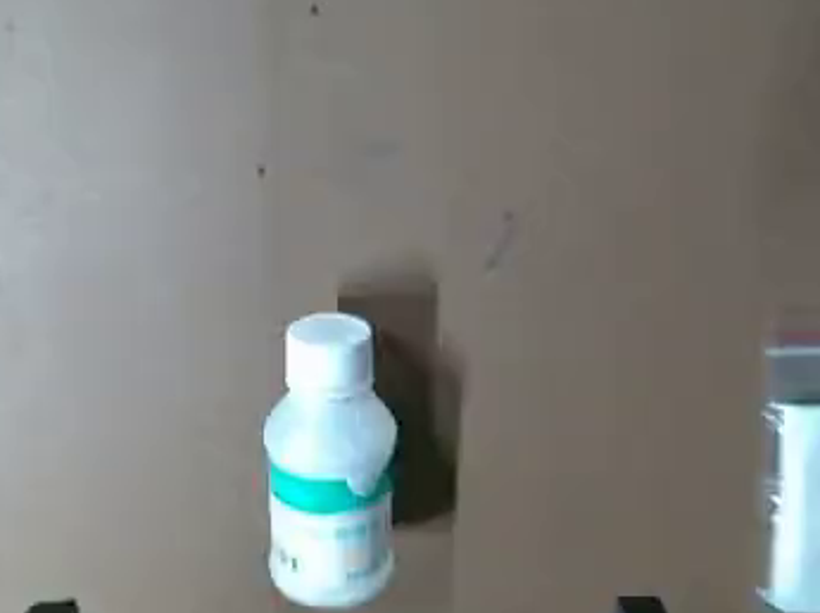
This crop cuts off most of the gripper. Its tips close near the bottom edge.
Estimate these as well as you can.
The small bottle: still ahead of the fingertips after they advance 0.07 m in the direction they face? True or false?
True
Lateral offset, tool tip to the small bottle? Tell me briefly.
About 0.016 m left.
